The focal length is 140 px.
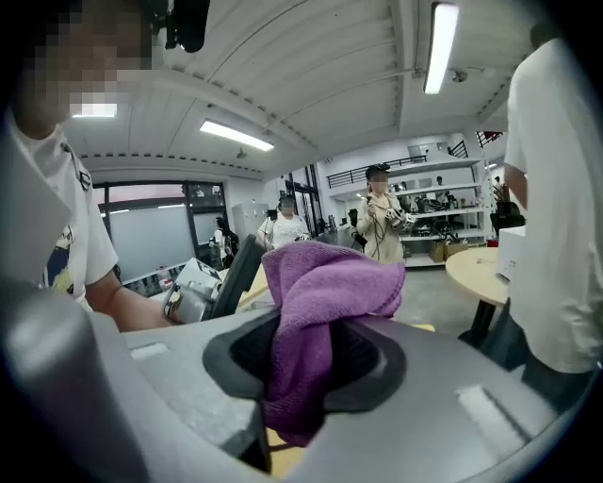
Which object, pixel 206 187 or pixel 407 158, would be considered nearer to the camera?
pixel 206 187

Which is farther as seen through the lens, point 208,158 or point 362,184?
point 362,184

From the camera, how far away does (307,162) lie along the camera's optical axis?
327.9 centimetres

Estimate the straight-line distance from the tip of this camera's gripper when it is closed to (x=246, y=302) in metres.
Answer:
0.93

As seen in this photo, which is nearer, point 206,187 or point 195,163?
point 195,163

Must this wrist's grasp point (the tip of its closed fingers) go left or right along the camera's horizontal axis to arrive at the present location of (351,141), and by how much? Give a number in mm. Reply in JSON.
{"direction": "right", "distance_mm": 1038}

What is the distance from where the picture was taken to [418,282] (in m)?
1.80

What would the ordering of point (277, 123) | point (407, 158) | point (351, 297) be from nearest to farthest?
point (351, 297) → point (277, 123) → point (407, 158)

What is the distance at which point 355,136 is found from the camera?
2603 millimetres

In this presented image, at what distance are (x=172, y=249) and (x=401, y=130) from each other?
5.16 m

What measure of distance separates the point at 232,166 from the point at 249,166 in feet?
1.44

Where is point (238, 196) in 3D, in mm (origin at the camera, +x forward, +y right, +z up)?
(3342, -1668, 1102)

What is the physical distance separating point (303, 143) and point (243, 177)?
1.86 m

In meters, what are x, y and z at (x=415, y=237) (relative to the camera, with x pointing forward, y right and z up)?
(1.993, 1.821, 0.048)

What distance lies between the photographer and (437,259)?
1854 mm

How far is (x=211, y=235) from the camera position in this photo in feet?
9.67

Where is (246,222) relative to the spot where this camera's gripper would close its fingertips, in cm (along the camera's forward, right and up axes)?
(289.9, -128.2, 45.2)

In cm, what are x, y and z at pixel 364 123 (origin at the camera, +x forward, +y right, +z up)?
(217.4, 114.2, 225.3)

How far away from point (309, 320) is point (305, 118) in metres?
2.80

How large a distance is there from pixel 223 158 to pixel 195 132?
1099 mm

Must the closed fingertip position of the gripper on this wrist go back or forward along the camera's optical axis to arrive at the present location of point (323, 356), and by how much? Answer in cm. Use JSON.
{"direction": "back", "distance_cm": 2.6}

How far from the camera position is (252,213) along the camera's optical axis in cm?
318.1

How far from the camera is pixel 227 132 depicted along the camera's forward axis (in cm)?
140.7

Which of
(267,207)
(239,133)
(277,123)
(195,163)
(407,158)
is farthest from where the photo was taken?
(407,158)

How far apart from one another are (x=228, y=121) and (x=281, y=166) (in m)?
2.11

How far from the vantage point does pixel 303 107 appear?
1661 millimetres

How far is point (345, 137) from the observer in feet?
8.86
